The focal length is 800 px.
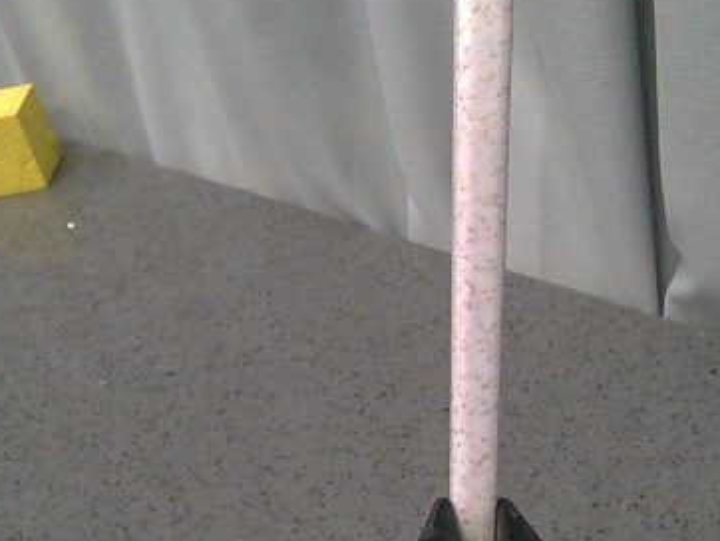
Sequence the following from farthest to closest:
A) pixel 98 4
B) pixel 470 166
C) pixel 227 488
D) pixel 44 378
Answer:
1. pixel 98 4
2. pixel 44 378
3. pixel 227 488
4. pixel 470 166

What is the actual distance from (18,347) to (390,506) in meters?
0.256

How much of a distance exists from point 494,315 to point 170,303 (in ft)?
1.311

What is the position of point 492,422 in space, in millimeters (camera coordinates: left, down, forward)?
(-15, 17, 89)

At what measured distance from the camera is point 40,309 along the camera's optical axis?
484 mm

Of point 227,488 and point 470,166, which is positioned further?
point 227,488

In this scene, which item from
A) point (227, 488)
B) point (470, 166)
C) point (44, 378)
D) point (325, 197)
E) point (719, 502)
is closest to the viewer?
point (470, 166)

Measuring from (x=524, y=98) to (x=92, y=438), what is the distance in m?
0.265

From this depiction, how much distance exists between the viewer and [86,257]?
530 mm

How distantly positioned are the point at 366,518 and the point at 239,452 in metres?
0.074

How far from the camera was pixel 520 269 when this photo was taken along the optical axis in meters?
0.442

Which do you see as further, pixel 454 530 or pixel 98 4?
pixel 98 4

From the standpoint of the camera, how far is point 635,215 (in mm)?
367

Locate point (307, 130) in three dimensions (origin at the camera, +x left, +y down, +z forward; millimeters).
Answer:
(32, -86, 502)

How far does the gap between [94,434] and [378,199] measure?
0.717ft

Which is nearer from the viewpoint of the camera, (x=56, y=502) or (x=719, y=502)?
(x=719, y=502)

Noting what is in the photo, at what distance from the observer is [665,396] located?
0.336 metres

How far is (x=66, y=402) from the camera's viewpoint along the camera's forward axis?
15.77 inches

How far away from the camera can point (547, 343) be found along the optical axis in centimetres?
38.1

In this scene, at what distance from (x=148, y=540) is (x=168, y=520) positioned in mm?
11

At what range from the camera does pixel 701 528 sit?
10.89 inches

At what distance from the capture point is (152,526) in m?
0.321

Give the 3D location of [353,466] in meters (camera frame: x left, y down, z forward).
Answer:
(0.003, 0.083, 0.331)
